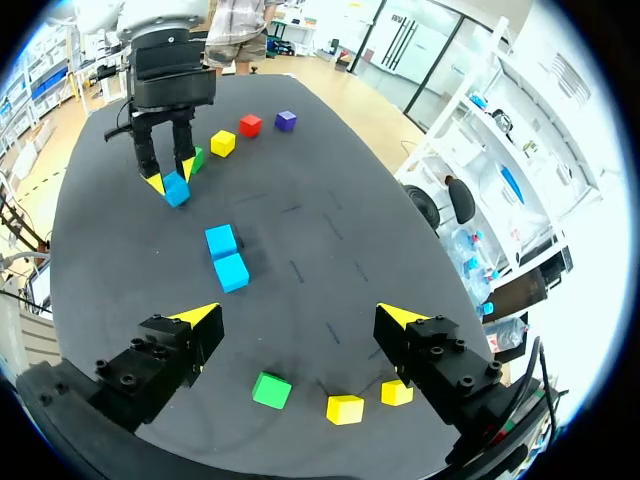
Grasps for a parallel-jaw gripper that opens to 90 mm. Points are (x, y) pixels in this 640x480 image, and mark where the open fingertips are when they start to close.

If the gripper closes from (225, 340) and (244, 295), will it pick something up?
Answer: No

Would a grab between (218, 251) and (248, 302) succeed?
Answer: Yes

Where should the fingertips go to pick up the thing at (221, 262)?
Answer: [[211, 284], [252, 268]]

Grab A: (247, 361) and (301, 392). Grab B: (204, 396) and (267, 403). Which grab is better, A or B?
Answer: A

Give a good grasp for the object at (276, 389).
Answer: [[246, 378], [292, 394]]

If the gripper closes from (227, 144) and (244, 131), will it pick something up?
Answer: No

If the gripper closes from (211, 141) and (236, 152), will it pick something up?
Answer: Yes

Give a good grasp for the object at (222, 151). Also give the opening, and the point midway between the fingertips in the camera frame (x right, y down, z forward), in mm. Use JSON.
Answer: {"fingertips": [[205, 141], [242, 152]], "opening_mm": 75, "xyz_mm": [-142, -148, 320]}

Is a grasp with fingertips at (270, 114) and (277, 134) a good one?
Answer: No

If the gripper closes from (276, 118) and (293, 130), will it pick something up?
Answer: Yes

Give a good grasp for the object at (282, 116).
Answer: [[274, 130], [299, 122]]

